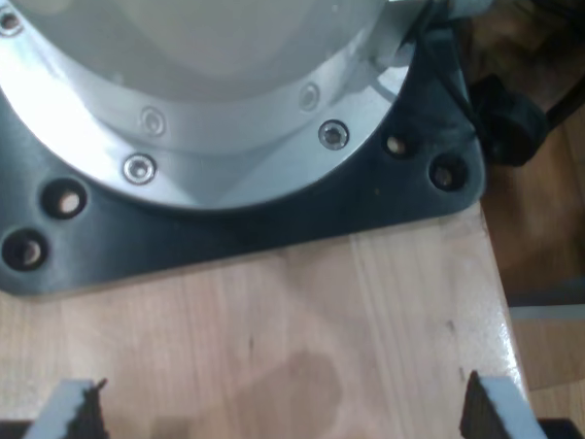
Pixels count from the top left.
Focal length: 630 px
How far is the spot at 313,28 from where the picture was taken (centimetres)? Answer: The depth is 8.7 centimetres.
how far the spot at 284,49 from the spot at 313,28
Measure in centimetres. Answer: Best guess: 0.6 centimetres.
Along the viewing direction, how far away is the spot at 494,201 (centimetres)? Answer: About 102.9 centimetres from the camera.
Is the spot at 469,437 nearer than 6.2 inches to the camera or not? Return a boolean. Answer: True
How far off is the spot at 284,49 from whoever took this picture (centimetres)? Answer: Around 9.0 centimetres.
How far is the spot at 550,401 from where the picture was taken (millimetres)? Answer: The depth is 961 millimetres.
